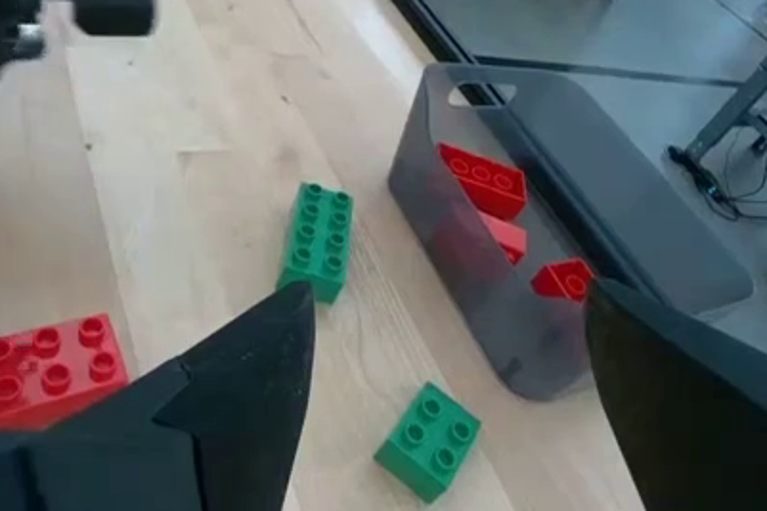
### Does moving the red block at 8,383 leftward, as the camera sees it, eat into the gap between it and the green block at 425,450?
no

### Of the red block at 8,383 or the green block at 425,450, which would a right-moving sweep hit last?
the green block

